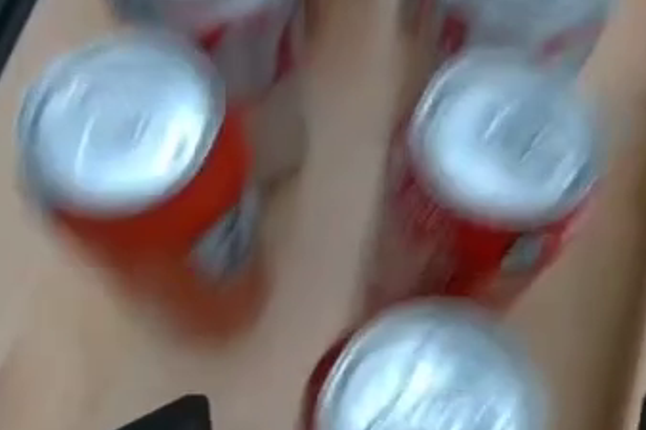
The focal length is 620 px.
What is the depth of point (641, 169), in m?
0.32
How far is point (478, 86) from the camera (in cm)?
18.0
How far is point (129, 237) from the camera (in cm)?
16.9
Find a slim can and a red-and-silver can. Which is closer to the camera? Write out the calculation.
Slim can: at (513, 6), depth ≈ 19.7 cm
Red-and-silver can: at (495, 155), depth ≈ 17.3 cm
Depths: 17.3 < 19.7
Answer: red-and-silver can
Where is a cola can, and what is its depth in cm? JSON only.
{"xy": [427, 394], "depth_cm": 14.8}
